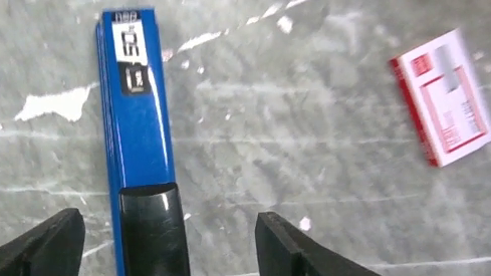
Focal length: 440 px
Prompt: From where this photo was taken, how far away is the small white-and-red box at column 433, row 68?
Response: 9.5 in, roughly.

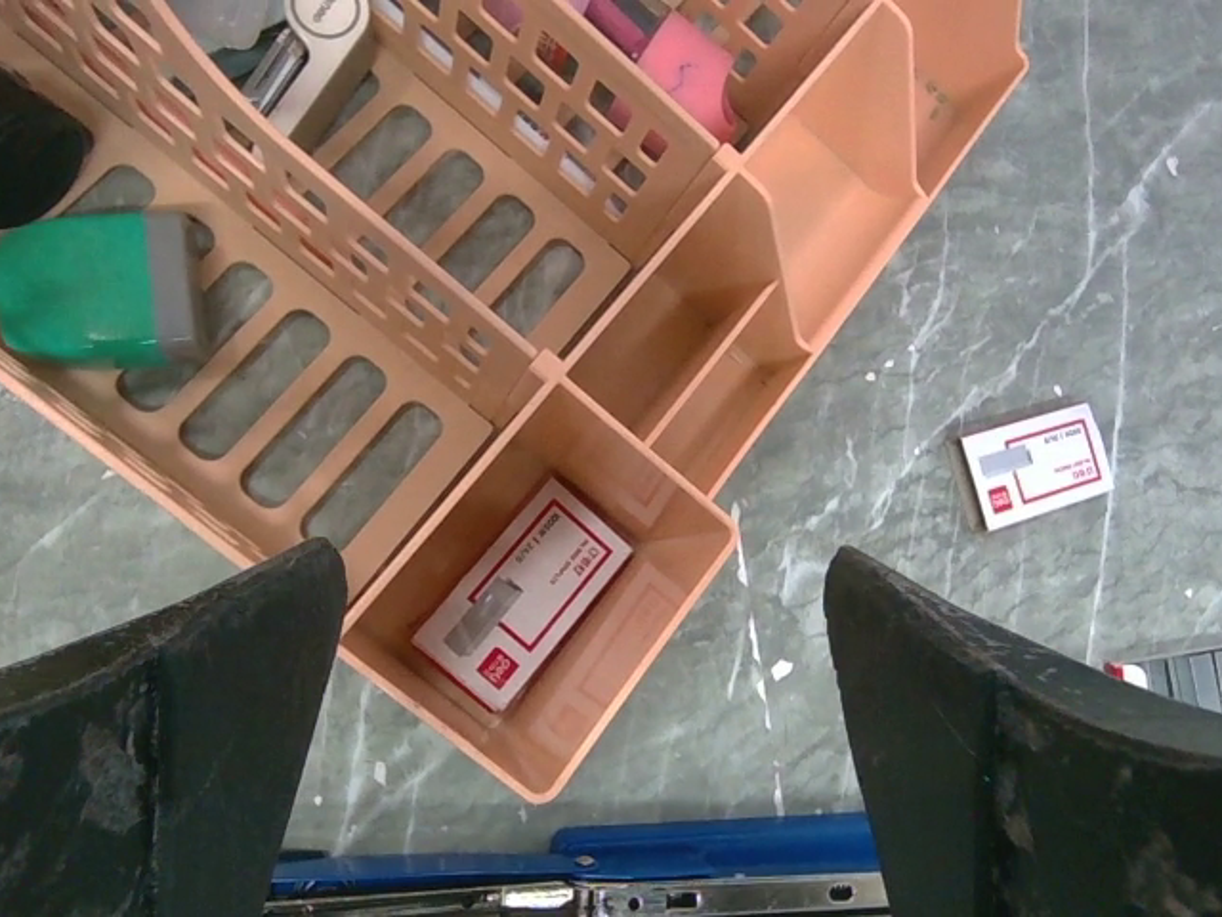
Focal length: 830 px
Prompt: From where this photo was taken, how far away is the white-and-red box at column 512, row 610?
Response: 10.4 in, roughly.

